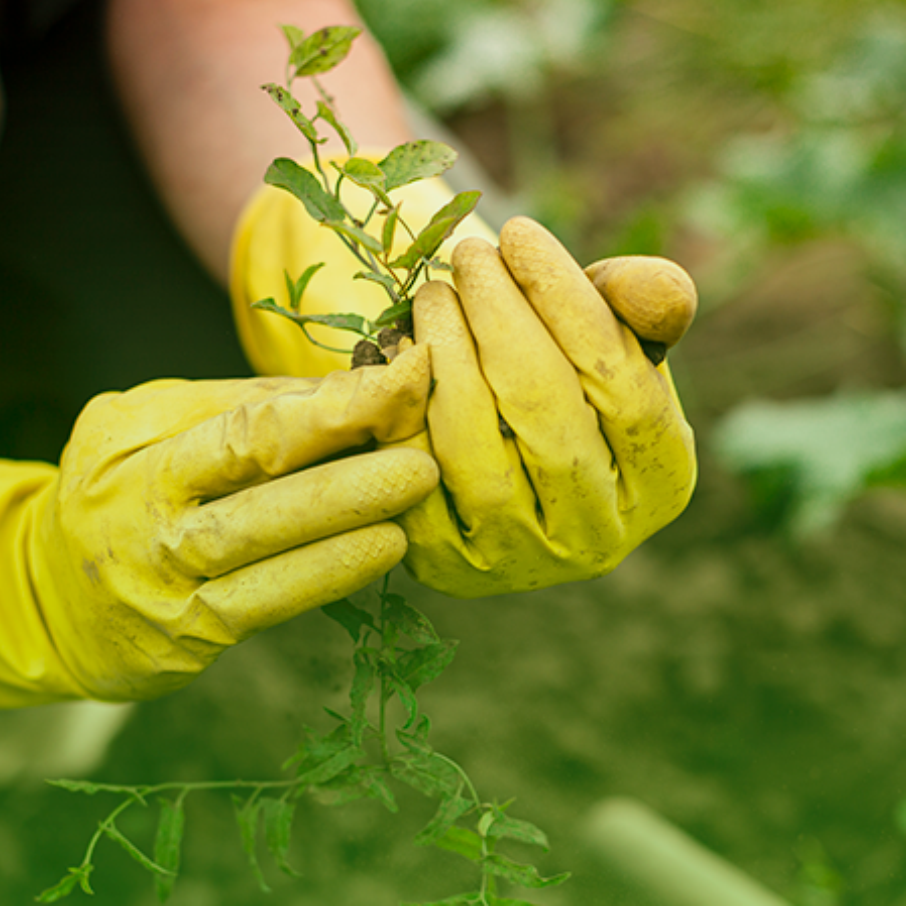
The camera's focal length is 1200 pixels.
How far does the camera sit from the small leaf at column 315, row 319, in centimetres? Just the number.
40.9
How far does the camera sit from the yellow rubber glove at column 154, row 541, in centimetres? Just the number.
43.3
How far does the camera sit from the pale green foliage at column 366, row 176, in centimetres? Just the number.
39.0
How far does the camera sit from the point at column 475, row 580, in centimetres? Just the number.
45.1
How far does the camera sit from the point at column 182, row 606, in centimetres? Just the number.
43.7
